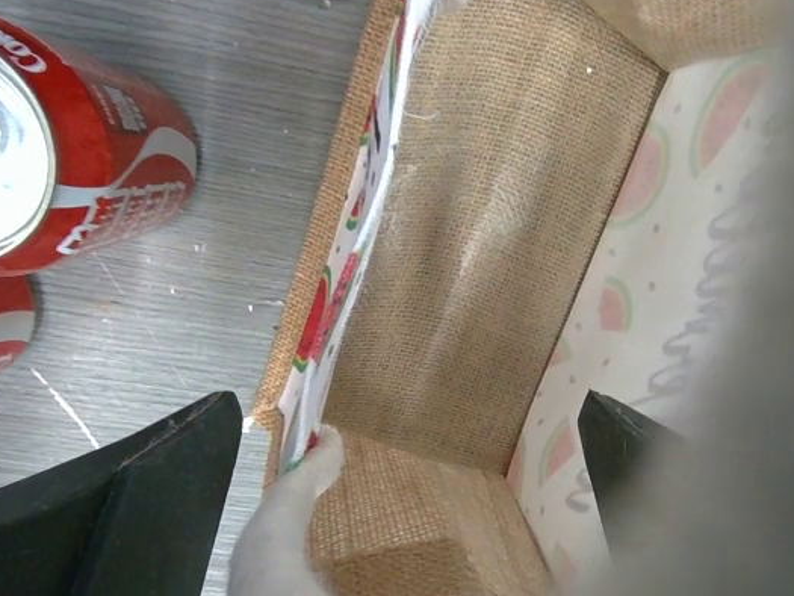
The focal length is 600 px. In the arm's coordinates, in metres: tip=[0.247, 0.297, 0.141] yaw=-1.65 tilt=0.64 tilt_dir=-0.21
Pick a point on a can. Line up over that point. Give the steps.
Can: pixel (70, 155)
Going straight down, the gripper lands at: (385, 309)
Offset right in the picture ≈ -0.080 m
Offset up in the picture ≈ 0.062 m
Picture right, in the arm's axes = (cos(yaw), sin(yaw)) = (cos(-1.65), sin(-1.65)) = (-0.079, -0.997)
Picture up, in the arm's axes = (-sin(yaw), cos(yaw)) = (0.997, -0.079)
Move = offset right × picture right + offset up × picture up = -0.080 × (-0.079, -0.997) + 0.062 × (0.997, -0.079) = (0.068, 0.075) m
New position = tip + move = (0.247, 0.297) + (0.068, 0.075) = (0.315, 0.372) m
Distance to move = √(0.068² + 0.075²) = 0.101 m
Lined up before moving (within 0.02 m)? 0.101 ≥ 0.02, so no
